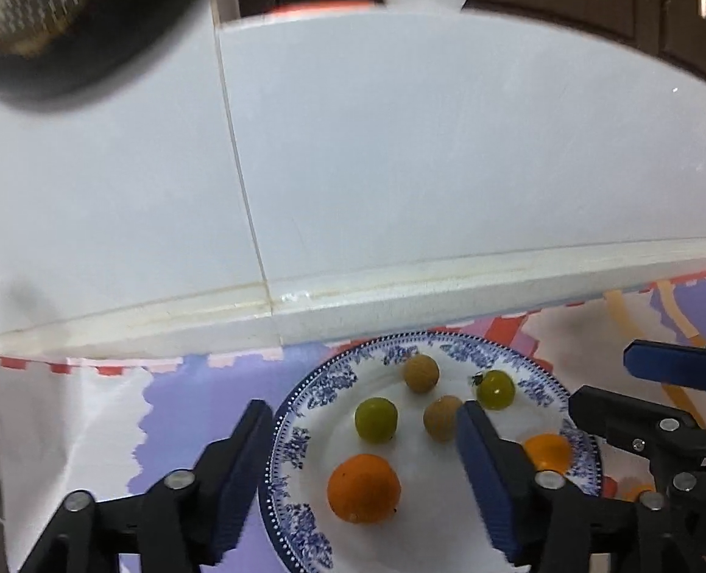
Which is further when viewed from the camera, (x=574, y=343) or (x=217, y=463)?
(x=574, y=343)

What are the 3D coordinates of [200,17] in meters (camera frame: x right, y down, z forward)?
(-0.087, -0.154, 0.158)

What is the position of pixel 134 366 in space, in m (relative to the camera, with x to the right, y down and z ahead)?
(-0.186, 0.065, 0.274)

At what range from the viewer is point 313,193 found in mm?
240

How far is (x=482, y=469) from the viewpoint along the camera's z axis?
0.275ft

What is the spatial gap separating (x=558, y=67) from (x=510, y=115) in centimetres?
5.5

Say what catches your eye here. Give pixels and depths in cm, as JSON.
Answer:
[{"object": "white tiled wall", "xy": [429, 172], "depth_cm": 24.1}]

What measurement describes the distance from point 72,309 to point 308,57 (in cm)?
27.5

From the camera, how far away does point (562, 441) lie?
0.186m

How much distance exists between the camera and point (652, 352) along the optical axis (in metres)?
0.126

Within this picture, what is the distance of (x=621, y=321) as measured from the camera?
288mm

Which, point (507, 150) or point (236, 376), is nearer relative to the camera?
point (507, 150)

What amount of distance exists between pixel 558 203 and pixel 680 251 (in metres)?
0.214

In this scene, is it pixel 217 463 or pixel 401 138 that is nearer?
pixel 217 463

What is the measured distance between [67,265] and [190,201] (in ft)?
0.414

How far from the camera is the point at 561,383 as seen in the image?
0.819ft

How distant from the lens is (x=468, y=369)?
0.263 m

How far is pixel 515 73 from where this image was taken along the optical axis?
200 mm
